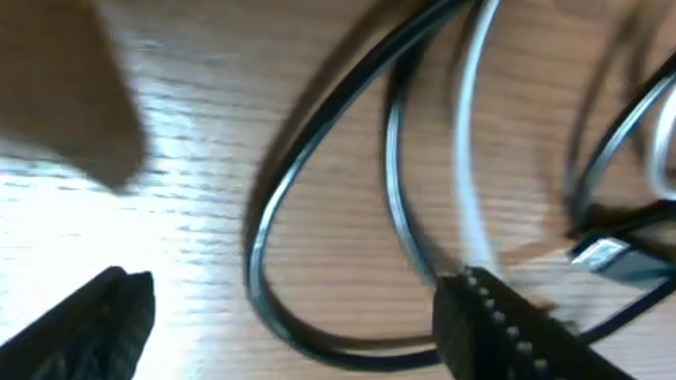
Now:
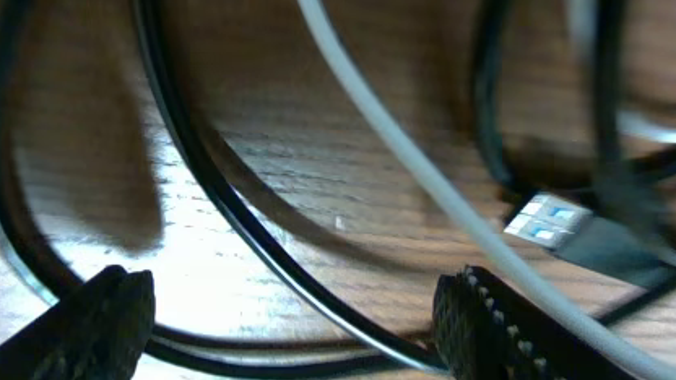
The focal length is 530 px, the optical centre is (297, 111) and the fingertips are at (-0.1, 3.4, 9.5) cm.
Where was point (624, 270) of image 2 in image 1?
[635, 280]
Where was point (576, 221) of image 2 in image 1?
[618, 252]
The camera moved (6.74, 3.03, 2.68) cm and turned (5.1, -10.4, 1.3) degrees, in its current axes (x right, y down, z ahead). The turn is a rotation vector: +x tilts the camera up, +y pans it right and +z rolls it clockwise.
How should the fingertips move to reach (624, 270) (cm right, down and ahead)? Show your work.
In image 1: (635, 280)
Lens distortion: small
Without the rotation = (635, 280) rotated by (-5.1, 10.4, -1.3) degrees = (812, 355)
Parallax in x = 812 - 624 = 188 px
Pixels from centre = 812 - 297 = 515 px
Depth = (focal length * move right - pixels from centre * move ahead) / parallax = (530 * 6.74 - 515 * 2.68) / 188 = (3572.2 - 1380.2) / 188 = 2192 / 188 = 11.7 cm
Right of the camera = (x - centre x) * depth / focal length = (624 - 297) * 11.7 / 530 = 7.2 cm
Down from the camera = (y - centre y) * depth / focal length = (270 - 111) * 11.7 / 530 = 3.5 cm
Offset = (right, down, depth) - fingertips = (7.2, 3.5, 11.7) - (-0.1, 3.4, 9.5) = (7.3, 0.1, 2.2) cm
If I closed now, would that point be between the fingertips? no
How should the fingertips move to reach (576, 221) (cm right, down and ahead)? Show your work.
In image 1: (618, 252)
Lens distortion: small
Without the rotation = (618, 252) rotated by (-5.1, 10.4, -1.3) degrees = (786, 319)
Parallax in x = 786 - 576 = 210 px
Pixels from centre = 786 - 297 = 489 px
Depth = (focal length * move right - pixels from centre * move ahead) / parallax = (530 * 6.74 - 489 * 2.68) / 210 = (3572.2 - 1310.52) / 210 = 2261.68 / 210 = 10.8 cm
Right of the camera = (x - centre x) * depth / focal length = (576 - 297) * 10.8 / 530 = 5.7 cm
Down from the camera = (y - centre y) * depth / focal length = (221 - 111) * 10.8 / 530 = 2.2 cm
Offset = (right, down, depth) - fingertips = (5.7, 2.2, 10.8) - (-0.1, 3.4, 9.5) = (5.8, -1.2, 1.3) cm
If I closed now, would that point be between the fingertips? no
